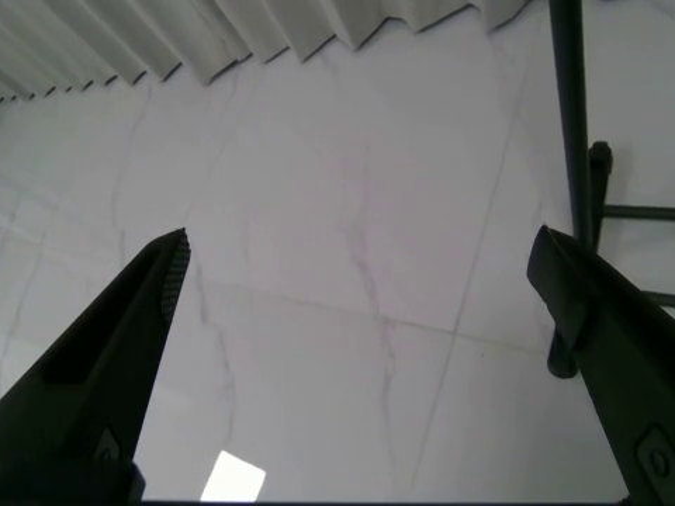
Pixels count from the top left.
Prompt: depth of the point at x=474, y=76 relative to the point at x=345, y=392, how much more
Response: 0.226 m

Prompt: Please tell me the depth of the point at x=270, y=257 as seen from the camera.
Response: 1.047 m

Prompt: Which is at a greater distance from the camera, the point at x=672, y=205 or the point at x=217, y=284?
Response: the point at x=217, y=284

Prompt: In this picture, how far from the camera is the point at x=440, y=328?
Response: 0.798 m

Prompt: Let me know the depth of the point at x=191, y=85.
Response: 1.579 m

Prompt: Find the distance between the point at x=474, y=76 and the point at x=672, y=205.
Response: 0.500 m

